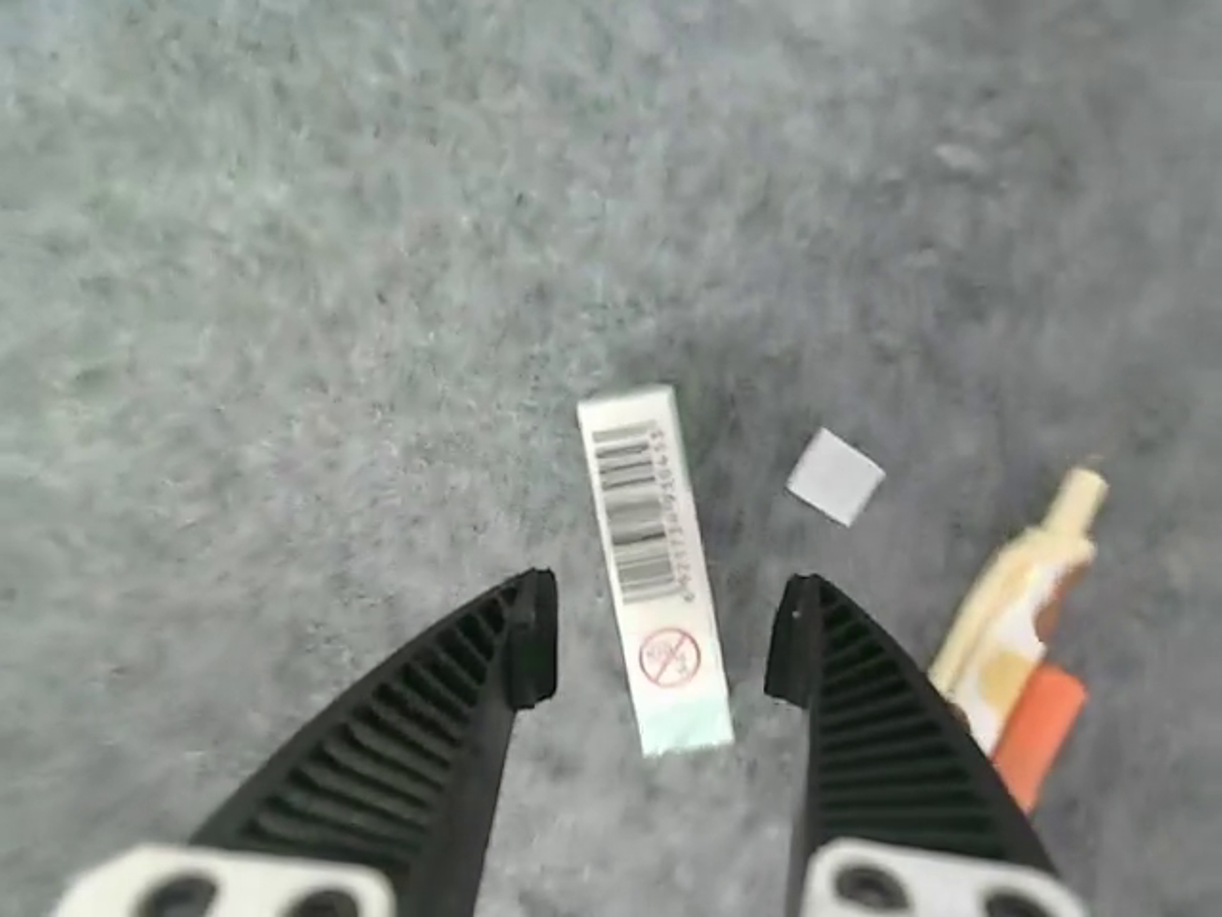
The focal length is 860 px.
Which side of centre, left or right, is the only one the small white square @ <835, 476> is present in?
right

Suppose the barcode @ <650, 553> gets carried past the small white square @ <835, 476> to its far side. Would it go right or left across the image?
right

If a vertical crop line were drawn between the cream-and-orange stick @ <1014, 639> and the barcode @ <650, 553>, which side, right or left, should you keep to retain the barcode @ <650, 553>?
left

